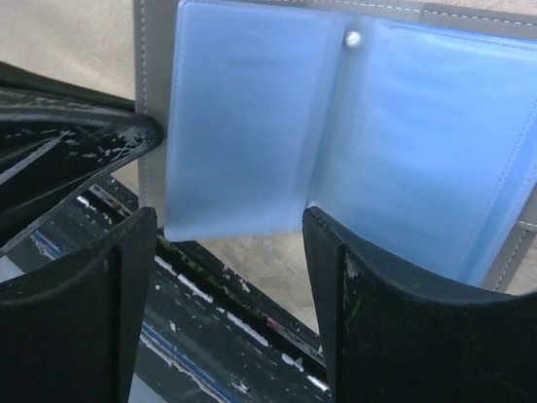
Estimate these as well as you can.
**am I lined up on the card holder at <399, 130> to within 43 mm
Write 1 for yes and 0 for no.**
0

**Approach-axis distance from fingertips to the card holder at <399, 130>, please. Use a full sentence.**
The remaining forward travel before the fingers are even with the card holder at <399, 130> is 12 mm.

